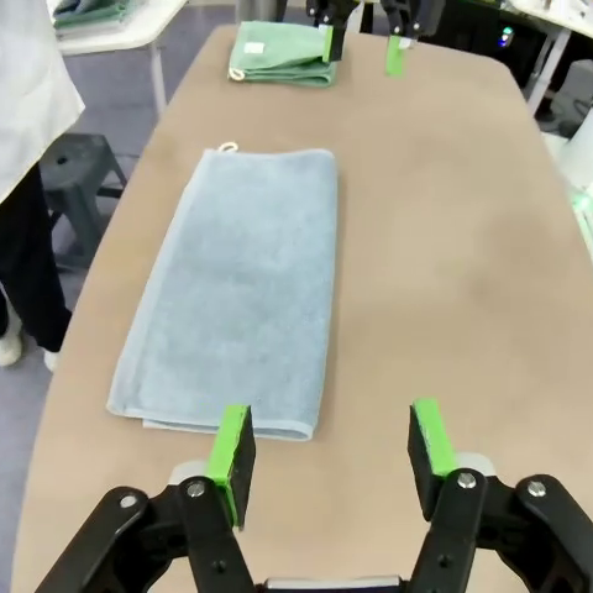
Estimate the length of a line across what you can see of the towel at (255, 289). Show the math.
Actual span ≈ 18.7 cm
Endpoints: (150, 278), (332, 298)
Span in pixels = √((332 − 150)² + (298 − 278)²) = 183 px
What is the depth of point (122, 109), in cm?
198.2
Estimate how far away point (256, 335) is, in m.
0.413
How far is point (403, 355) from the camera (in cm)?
42.0
